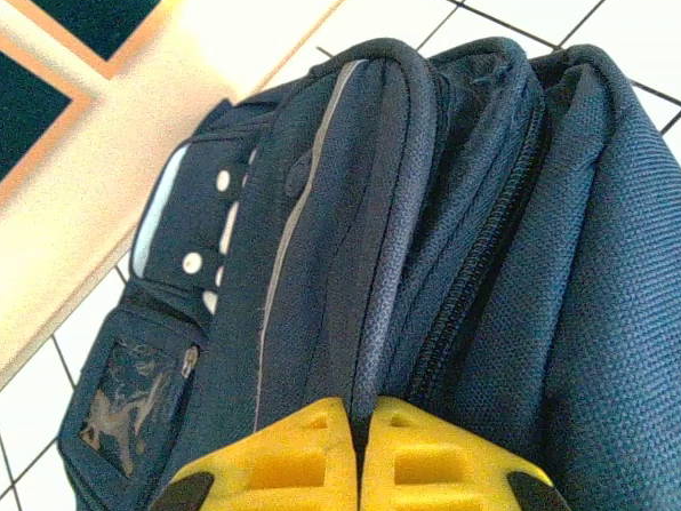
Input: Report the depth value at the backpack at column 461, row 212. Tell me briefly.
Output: Depth: 9.4 cm.
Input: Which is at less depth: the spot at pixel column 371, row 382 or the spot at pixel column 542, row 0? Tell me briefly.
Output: The spot at pixel column 371, row 382 is nearer the lens.
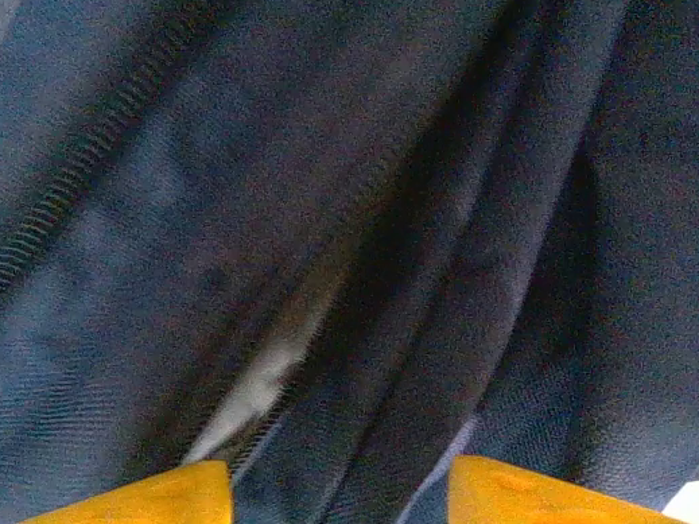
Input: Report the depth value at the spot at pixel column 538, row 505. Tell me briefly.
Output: Depth: 7.1 cm.
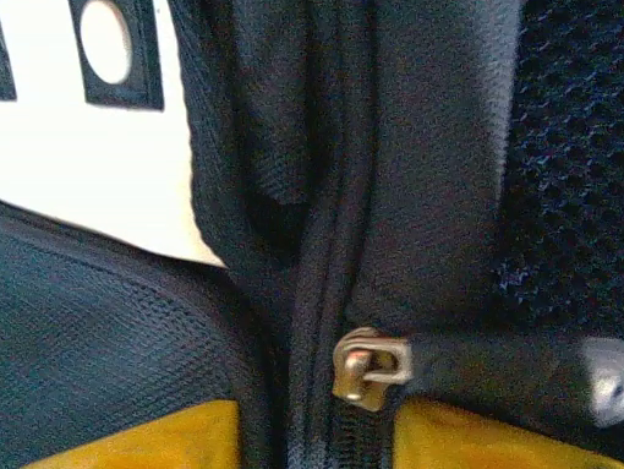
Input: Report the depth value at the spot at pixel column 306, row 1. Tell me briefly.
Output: Depth: 7.5 cm.
